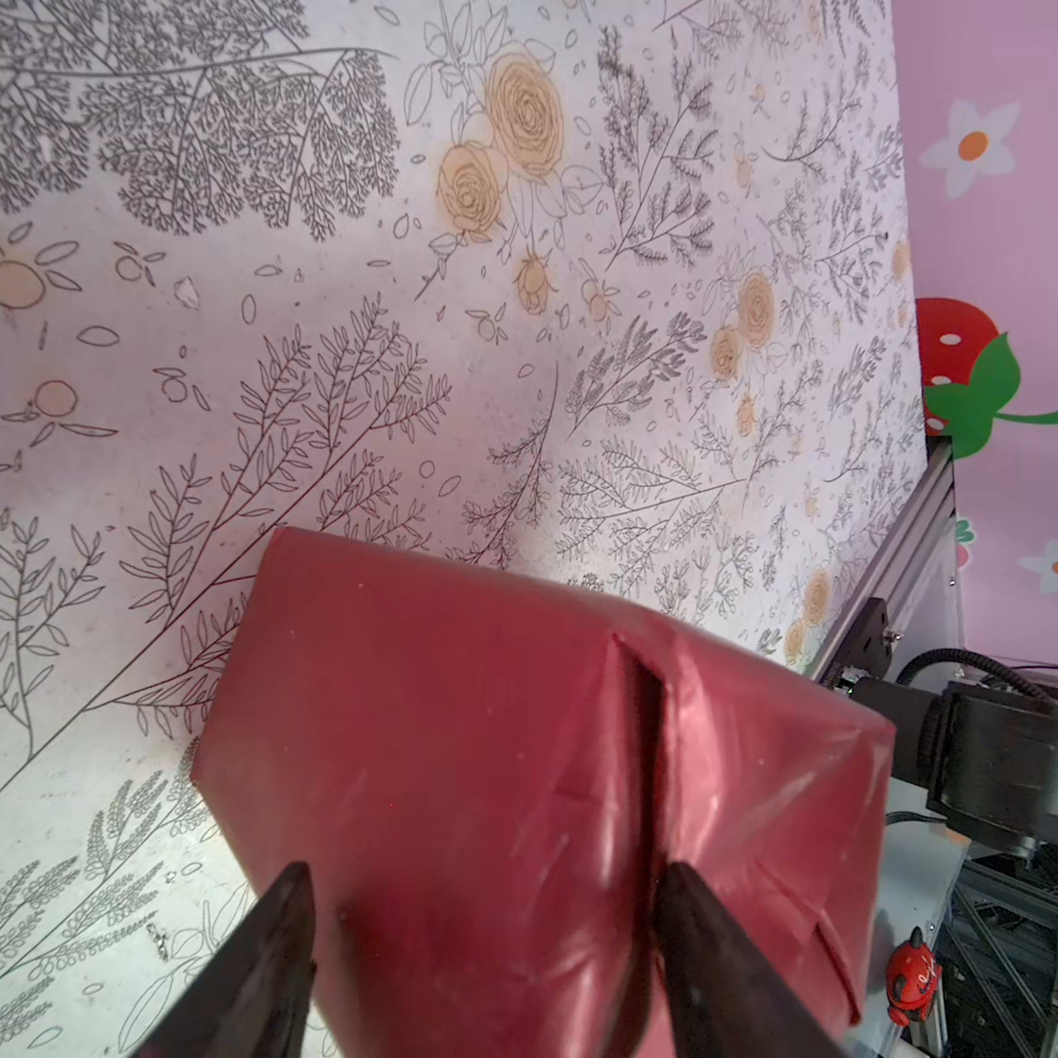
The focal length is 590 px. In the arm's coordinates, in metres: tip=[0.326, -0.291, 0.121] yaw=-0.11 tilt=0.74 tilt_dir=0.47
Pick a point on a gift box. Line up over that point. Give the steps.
Gift box: at (488, 740)
Going straight down, the gripper lands at: (484, 898)
Offset right in the image ≈ -0.001 m
Offset up in the image ≈ 0.025 m
Image right, in the arm's axes = (cos(yaw), sin(yaw)) = (cos(-0.11), sin(-0.11)) = (0.994, -0.110)
Image up, in the arm's axes = (-sin(yaw), cos(yaw)) = (0.110, 0.994)
Move = offset right · image right + offset up · image up = -0.001 · (0.994, -0.110) + 0.025 · (0.110, 0.994) = (0.002, 0.025) m
Goal = tip + move = (0.326, -0.291) + (0.002, 0.025) = (0.328, -0.266) m
Length of the move = √(0.002² + 0.025²) = 0.025 m
Already lined up (within 0.02 m)? 0.025 ≥ 0.02, so no
